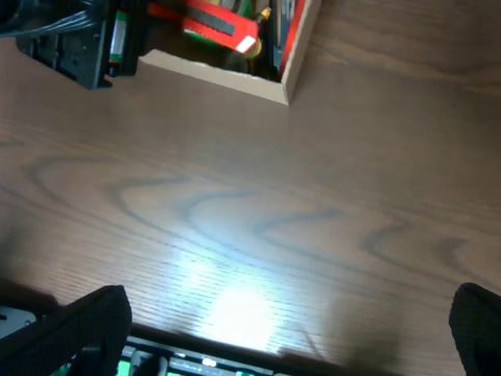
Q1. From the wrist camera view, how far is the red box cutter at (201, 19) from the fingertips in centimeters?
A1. About 22.9 cm straight-line.

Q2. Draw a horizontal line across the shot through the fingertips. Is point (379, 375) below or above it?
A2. Point (379, 375) appears below the fingertips in the shot.

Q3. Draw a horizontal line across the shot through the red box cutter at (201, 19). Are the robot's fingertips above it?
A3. No.

